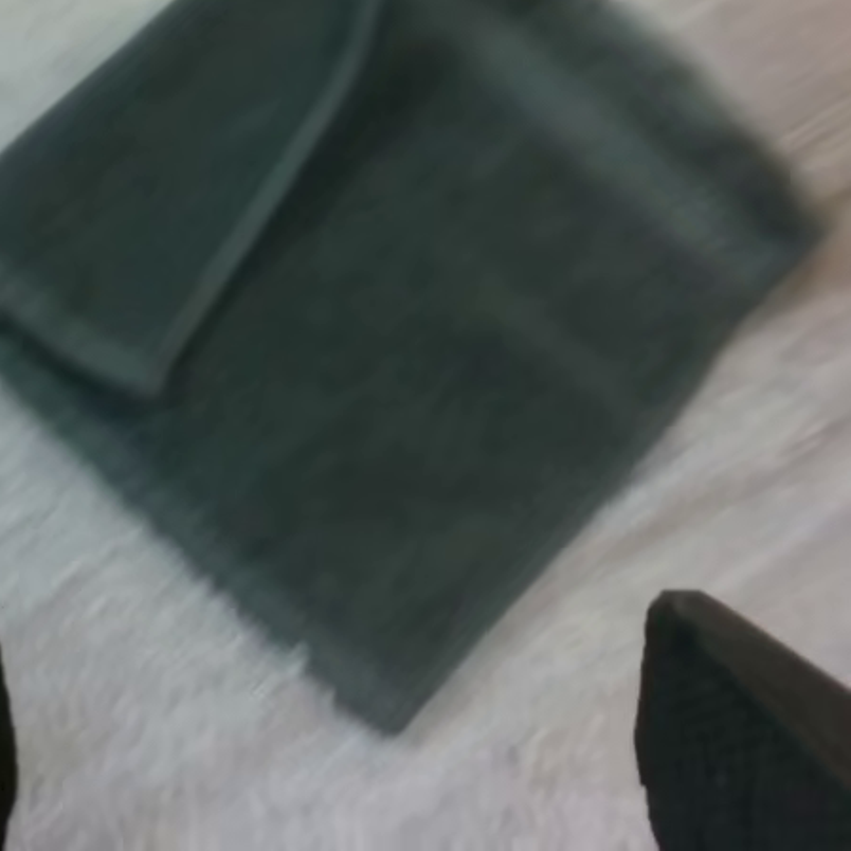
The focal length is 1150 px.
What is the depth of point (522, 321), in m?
0.35
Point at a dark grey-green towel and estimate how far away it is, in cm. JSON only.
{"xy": [378, 254], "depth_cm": 35.0}
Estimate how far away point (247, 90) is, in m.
0.36
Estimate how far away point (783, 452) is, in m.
0.36
